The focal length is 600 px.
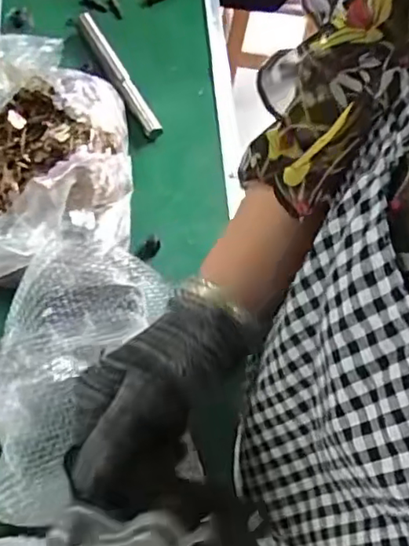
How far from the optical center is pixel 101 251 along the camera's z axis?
1.848ft

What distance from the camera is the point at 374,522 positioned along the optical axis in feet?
0.88

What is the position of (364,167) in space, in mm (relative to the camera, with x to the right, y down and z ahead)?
(68, -45, 258)

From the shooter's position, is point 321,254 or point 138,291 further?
point 138,291

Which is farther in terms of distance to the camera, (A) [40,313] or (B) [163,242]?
(B) [163,242]

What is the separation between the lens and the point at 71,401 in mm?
413

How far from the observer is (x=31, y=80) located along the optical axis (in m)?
0.59

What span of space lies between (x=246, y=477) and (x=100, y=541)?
91 mm

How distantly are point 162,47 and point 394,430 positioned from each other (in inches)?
23.13

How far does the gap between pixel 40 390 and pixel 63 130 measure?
27.8 cm

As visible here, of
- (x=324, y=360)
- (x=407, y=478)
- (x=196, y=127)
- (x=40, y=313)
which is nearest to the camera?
(x=407, y=478)

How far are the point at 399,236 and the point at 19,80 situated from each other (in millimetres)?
485

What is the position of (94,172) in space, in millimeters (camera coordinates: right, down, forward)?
(-101, -93, 549)

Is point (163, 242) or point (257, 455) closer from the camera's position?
point (257, 455)

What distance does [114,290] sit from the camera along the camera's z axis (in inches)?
20.28

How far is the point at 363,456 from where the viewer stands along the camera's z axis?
0.789ft

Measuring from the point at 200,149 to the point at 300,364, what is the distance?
420 mm

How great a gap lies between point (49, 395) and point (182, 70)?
0.43 metres

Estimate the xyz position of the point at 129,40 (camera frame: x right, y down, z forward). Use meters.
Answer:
(-0.089, -0.273, 0.699)

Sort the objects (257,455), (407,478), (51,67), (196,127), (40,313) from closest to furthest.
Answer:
(407,478), (257,455), (40,313), (51,67), (196,127)

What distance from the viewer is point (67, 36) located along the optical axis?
0.72 meters

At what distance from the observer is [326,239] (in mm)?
260

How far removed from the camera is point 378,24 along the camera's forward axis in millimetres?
240
